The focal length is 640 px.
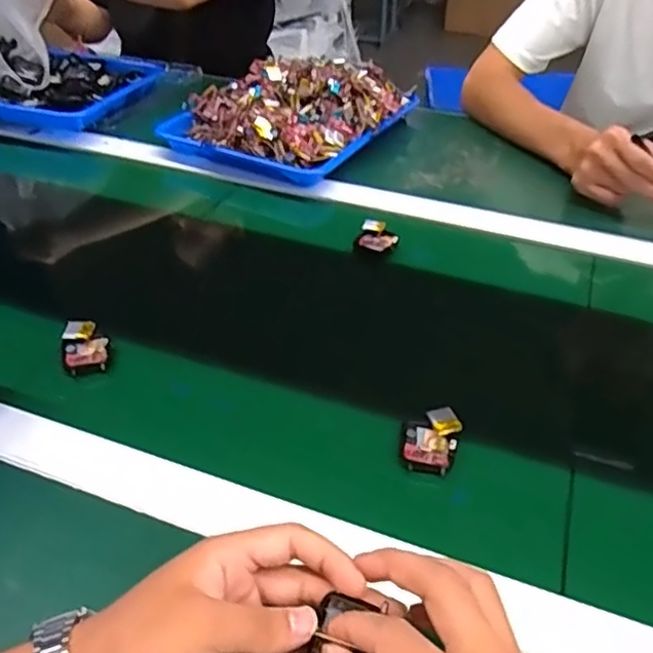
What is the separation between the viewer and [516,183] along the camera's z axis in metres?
0.782

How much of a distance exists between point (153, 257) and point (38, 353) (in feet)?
2.818

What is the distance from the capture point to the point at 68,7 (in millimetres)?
1100

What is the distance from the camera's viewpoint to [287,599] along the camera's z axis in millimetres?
316

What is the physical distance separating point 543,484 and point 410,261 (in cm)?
28.1

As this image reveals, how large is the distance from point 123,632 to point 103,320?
1185mm

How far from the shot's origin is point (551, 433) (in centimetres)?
102.4

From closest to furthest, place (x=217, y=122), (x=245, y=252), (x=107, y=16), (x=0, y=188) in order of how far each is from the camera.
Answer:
(x=217, y=122)
(x=0, y=188)
(x=107, y=16)
(x=245, y=252)

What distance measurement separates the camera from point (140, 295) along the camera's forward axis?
1.399 metres

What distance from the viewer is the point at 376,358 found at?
4.242 ft

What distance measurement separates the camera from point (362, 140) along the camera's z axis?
79.0cm

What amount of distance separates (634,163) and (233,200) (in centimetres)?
43.8

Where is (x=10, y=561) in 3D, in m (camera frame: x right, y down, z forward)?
(-0.198, 0.147, 0.400)

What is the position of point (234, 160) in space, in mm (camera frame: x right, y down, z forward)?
(-108, -196, 754)

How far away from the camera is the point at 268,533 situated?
315 mm

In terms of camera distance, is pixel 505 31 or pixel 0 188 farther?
pixel 0 188

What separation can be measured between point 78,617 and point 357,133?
63.7 cm

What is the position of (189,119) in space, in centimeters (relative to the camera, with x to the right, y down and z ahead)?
(-17.7, -26.8, 82.6)

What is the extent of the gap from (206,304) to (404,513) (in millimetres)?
1113

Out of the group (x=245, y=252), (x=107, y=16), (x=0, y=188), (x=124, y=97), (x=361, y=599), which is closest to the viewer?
(x=361, y=599)

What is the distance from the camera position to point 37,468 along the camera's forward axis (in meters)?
0.423

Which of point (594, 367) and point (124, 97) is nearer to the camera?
point (124, 97)

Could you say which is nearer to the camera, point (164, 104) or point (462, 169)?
point (462, 169)
